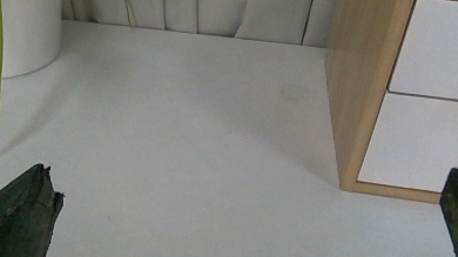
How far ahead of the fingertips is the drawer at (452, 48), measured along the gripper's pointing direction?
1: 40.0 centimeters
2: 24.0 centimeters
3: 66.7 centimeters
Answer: 2: 24.0 centimeters
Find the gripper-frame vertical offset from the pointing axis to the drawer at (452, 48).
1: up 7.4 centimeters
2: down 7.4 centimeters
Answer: 2: down 7.4 centimeters
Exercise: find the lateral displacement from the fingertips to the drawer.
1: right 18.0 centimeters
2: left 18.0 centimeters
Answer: 1: right 18.0 centimeters
